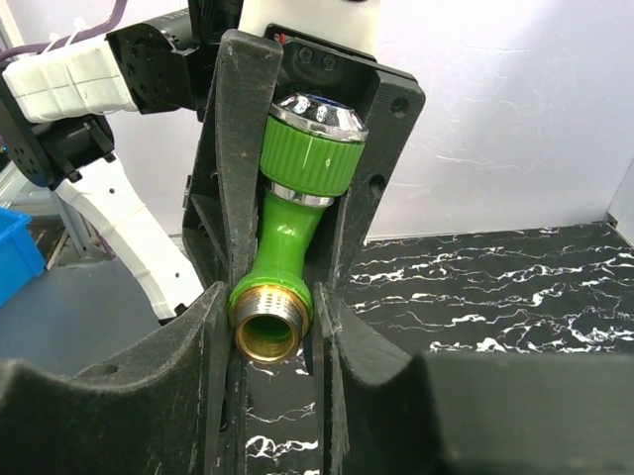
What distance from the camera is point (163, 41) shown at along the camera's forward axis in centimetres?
25.6

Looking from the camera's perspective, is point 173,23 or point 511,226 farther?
point 511,226

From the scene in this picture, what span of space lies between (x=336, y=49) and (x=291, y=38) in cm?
2.1

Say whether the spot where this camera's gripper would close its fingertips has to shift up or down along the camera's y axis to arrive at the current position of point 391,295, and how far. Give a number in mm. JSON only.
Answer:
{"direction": "down", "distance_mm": 76}

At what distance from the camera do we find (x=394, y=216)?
0.865 metres

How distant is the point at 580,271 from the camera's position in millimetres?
756

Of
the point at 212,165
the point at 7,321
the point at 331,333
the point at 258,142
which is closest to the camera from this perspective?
the point at 331,333

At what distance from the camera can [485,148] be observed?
785 mm

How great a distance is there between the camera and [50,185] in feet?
1.427

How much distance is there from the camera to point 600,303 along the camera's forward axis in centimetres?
70.0

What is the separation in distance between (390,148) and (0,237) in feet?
2.367

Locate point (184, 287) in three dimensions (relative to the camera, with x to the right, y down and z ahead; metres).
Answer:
(-0.157, 0.059, 0.501)

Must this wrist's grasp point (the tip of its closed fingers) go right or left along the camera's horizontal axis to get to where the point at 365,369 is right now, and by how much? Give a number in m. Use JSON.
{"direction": "right", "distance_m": 0.024}

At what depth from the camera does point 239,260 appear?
158 mm

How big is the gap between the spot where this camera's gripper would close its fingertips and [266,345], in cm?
2.0

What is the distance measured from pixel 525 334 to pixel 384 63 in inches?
18.20

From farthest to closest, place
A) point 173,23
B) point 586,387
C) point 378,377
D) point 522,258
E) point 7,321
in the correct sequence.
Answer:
point 522,258 > point 7,321 > point 173,23 > point 378,377 > point 586,387

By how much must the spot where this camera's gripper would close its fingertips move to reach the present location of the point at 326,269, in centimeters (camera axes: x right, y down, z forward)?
(1.9, -0.6, 2.3)

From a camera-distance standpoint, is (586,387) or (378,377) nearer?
(586,387)

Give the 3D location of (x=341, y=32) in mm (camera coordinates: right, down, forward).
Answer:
(10, -83, 175)

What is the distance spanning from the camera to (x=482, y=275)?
0.748 m

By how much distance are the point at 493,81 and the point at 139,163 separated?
1.994ft

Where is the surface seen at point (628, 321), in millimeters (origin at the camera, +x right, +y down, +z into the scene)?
(473, 128, 672)

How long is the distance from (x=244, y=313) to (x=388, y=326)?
22.16 inches

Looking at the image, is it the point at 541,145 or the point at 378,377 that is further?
the point at 541,145

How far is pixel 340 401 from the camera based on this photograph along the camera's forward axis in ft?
0.277

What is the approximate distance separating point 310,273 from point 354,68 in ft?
0.278
